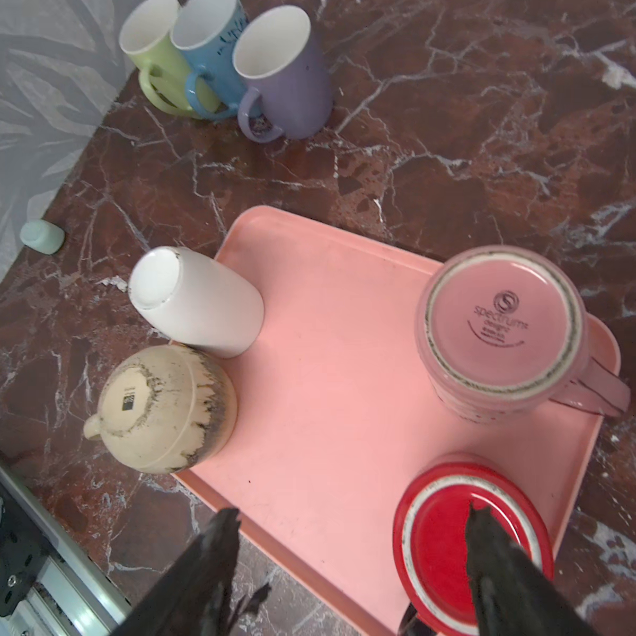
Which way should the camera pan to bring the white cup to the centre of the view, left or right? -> Left.
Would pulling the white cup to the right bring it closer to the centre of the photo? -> Yes.
